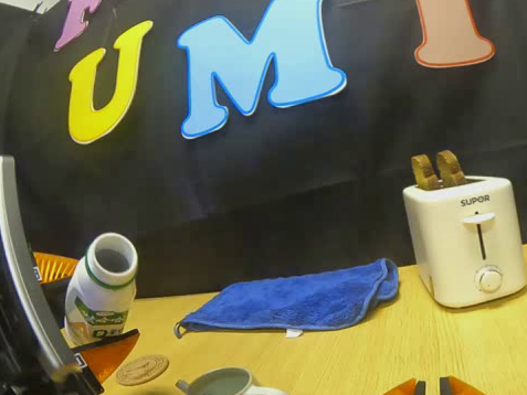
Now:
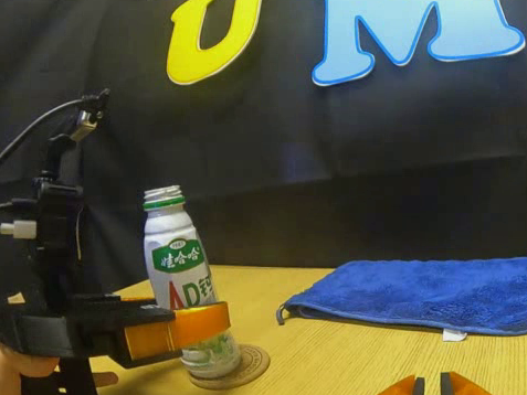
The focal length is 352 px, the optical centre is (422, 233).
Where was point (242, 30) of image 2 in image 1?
[125, 90]
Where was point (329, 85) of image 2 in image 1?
[195, 138]
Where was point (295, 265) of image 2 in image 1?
[193, 292]
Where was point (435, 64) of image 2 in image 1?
[275, 111]
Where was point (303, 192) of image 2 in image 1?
[188, 230]
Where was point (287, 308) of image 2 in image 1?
[182, 325]
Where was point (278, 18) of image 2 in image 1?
[155, 75]
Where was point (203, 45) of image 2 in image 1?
[96, 106]
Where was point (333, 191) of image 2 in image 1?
[210, 227]
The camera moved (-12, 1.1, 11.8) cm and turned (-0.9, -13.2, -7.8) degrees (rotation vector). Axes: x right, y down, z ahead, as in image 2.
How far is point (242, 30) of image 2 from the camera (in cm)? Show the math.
In image 1: (125, 90)
Lens distortion: too large to triangulate
Depth: about 54.7 cm
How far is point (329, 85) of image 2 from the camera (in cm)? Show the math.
In image 1: (195, 138)
Lens distortion: too large to triangulate
Depth: about 55.7 cm
